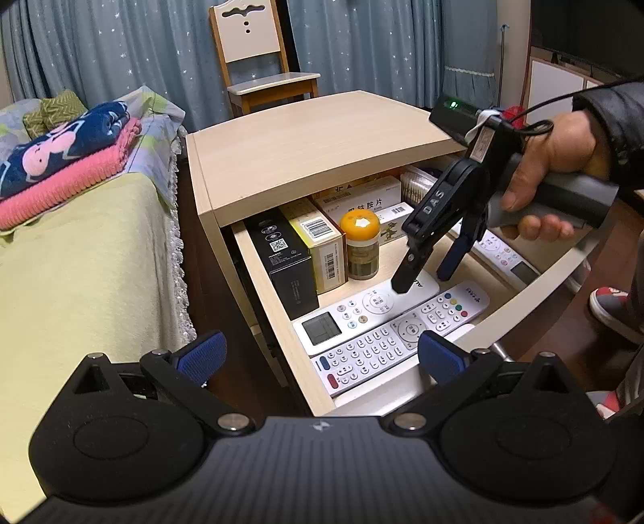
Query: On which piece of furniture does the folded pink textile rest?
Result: The folded pink textile rests on the bed.
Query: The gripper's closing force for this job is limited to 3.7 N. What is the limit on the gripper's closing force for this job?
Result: 3.7 N
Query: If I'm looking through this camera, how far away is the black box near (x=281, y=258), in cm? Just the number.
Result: 30.5
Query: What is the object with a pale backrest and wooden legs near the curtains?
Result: It is a chair.
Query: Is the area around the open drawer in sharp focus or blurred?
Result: In sharp focus.
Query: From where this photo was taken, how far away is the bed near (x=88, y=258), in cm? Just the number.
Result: 37.1
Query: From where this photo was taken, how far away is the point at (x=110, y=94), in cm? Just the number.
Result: 115.2
